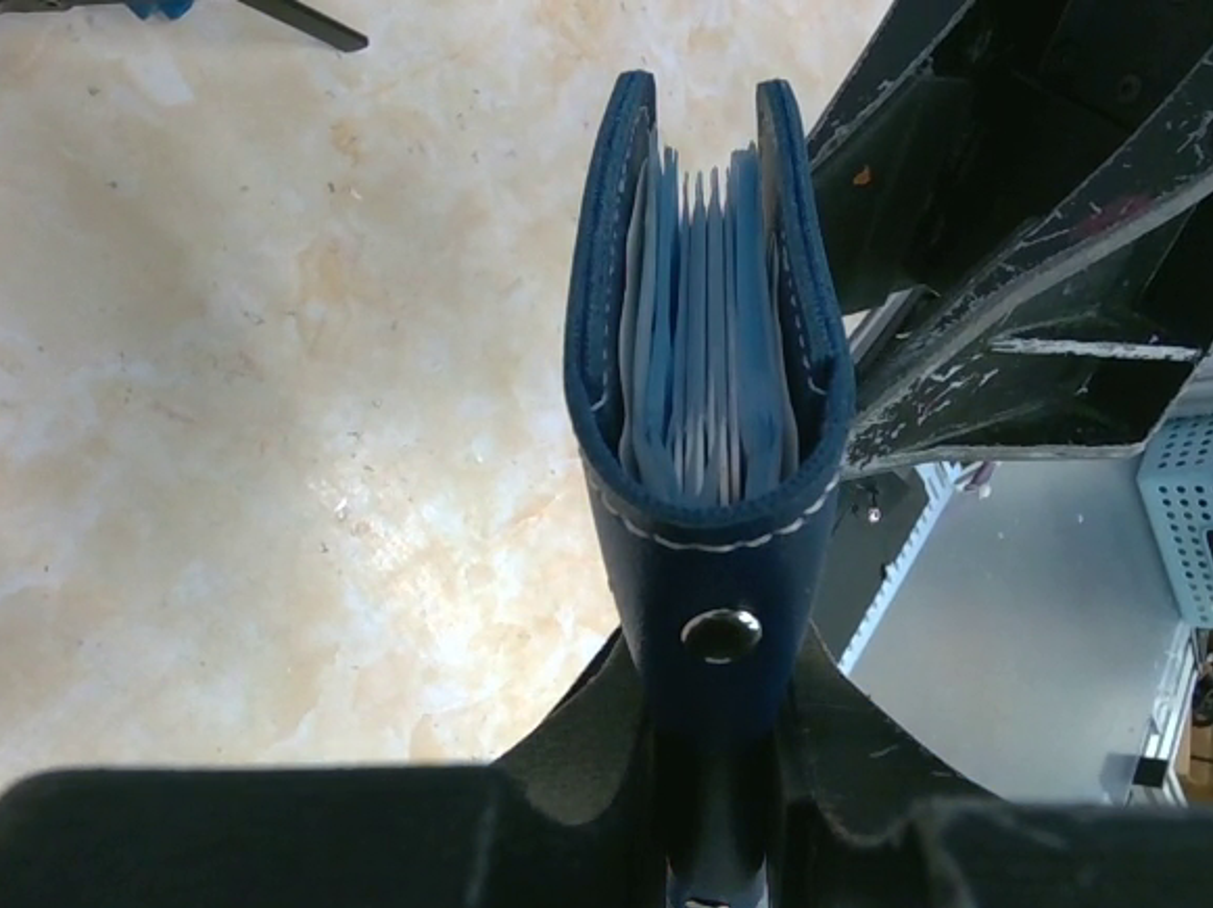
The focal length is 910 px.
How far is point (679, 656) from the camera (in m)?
0.08
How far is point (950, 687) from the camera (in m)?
0.57
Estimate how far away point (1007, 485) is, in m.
0.64
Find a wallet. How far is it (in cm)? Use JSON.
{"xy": [708, 364], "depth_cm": 8.4}
